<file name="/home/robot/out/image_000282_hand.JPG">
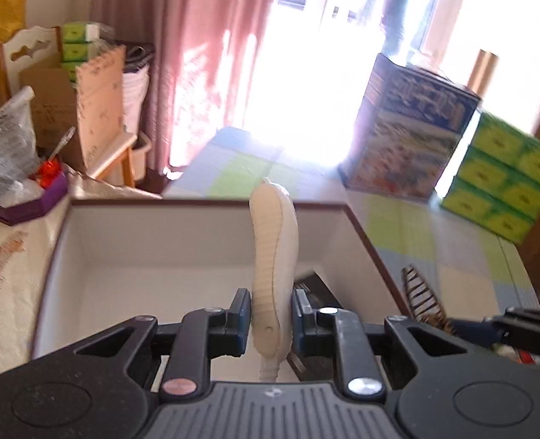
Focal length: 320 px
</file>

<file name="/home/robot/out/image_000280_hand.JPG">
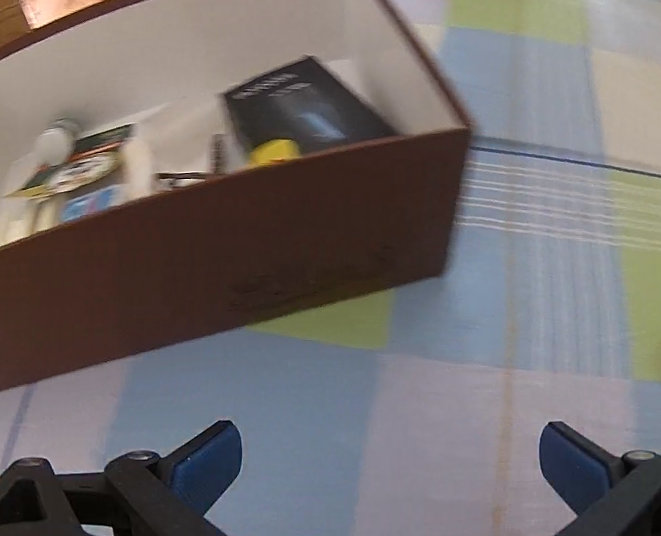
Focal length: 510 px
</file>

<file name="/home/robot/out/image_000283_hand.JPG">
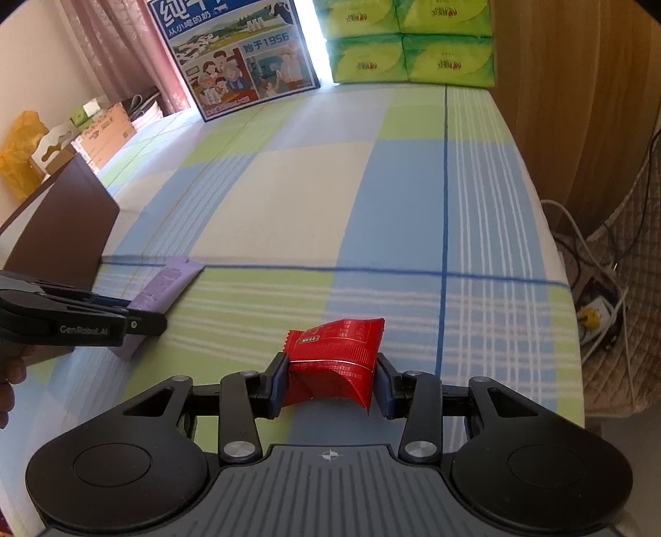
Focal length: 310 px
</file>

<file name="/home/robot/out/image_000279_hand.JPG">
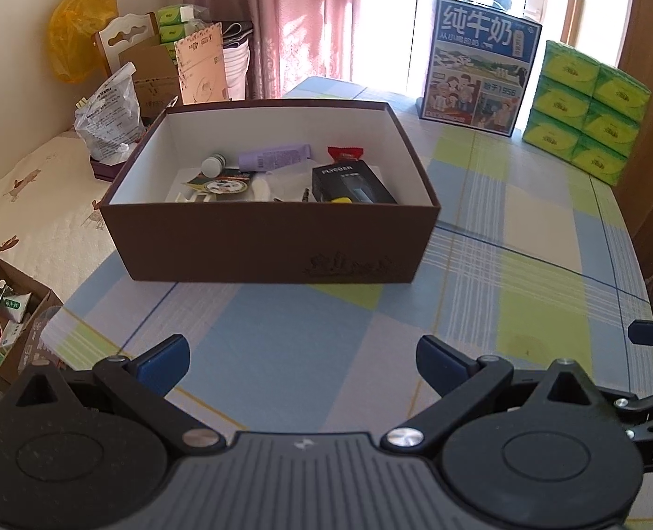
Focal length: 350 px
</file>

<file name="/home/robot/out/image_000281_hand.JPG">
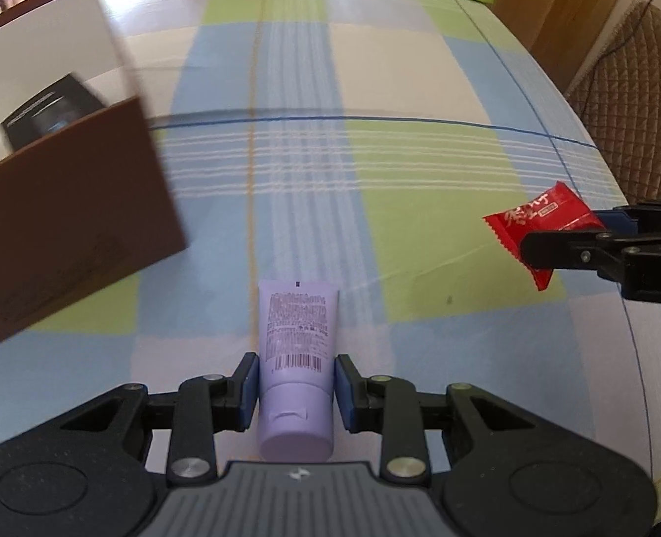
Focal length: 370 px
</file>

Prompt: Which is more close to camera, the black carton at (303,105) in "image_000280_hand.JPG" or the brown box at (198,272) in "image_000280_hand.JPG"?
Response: The brown box

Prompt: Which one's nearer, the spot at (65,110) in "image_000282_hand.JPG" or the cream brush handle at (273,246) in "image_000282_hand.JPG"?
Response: The cream brush handle at (273,246) in "image_000282_hand.JPG"

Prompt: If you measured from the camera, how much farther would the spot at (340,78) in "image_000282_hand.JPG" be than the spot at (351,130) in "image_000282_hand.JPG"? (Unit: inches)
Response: 37.2 inches

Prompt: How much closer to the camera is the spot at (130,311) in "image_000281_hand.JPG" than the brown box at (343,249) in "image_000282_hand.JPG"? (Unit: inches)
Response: 8.4 inches

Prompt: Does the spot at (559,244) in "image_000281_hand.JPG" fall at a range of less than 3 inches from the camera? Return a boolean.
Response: False

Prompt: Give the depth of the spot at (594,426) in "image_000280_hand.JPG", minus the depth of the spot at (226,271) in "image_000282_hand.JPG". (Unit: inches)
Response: -7.4 inches

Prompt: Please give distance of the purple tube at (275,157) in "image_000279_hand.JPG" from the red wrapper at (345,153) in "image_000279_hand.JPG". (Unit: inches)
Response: 4.3 inches

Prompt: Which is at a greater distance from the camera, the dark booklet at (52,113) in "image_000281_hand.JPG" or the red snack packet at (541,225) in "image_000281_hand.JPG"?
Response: The dark booklet

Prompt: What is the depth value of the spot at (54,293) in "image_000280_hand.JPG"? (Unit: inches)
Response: 8.8 inches

